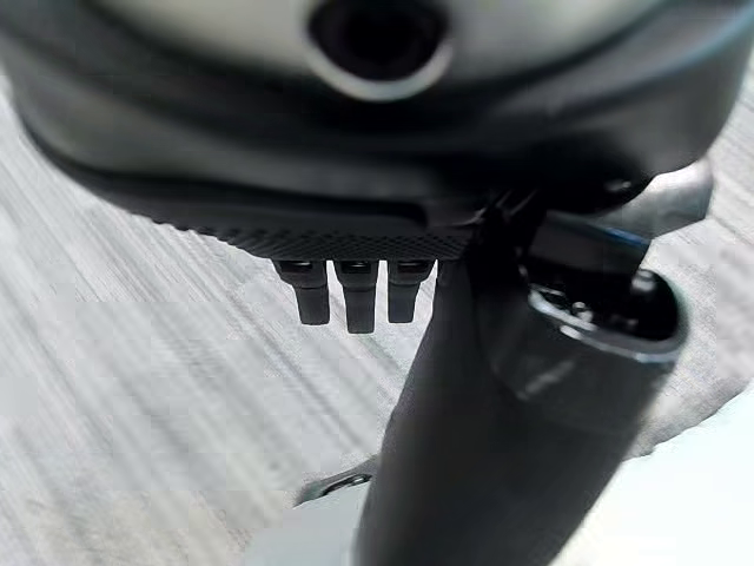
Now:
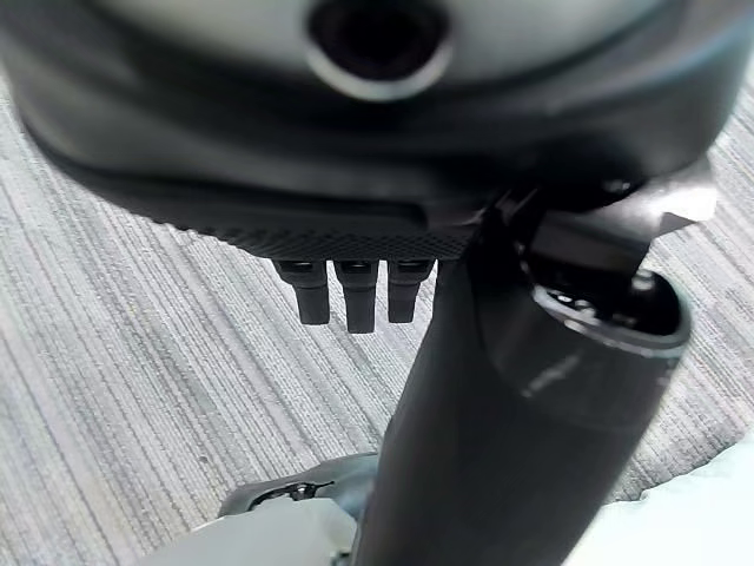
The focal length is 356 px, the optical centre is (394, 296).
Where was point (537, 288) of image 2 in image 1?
on the gripper
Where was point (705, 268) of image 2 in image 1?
[694, 236]
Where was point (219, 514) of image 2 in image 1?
[293, 509]
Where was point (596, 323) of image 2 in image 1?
on the gripper
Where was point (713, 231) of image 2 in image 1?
hidden
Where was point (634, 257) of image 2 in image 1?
on the gripper
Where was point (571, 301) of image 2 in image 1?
on the gripper
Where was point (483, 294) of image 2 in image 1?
on the gripper
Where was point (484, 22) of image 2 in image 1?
on the gripper
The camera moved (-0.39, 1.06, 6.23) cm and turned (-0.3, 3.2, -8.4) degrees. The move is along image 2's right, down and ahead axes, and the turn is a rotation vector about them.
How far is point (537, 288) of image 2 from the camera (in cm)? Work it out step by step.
Same point in image 1: it moves with the camera, so can't triangulate
Depth ≈ 6.7 cm
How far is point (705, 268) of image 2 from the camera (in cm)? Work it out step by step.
Same point in image 1: (694, 236)
Lens distortion: small
Corrected for the turn = (694, 236) rotated by (0.3, -3.2, 8.4) degrees = (667, 278)
Disparity in x = 667 − 705 = -38 px
Pixels from centre = 667 − 394 = 273 px
Depth = (focal length × move right − pixels from centre × move ahead) / disparity = (356 × (-0.39) − 273 × 6.23) / (-38) = (-138.84 − 1700.79) / (-38) = -1839.63 / (-38) = 48.4 cm
